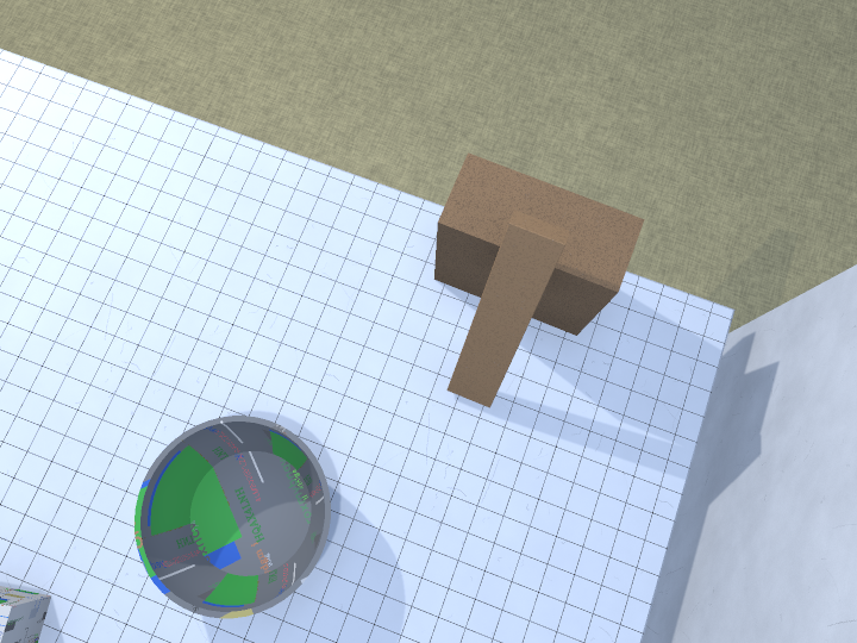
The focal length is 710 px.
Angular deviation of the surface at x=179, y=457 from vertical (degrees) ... 15°
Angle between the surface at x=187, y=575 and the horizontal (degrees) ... 71°
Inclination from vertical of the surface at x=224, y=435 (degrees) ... 18°
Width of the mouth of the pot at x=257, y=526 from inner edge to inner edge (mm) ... 138 millimeters
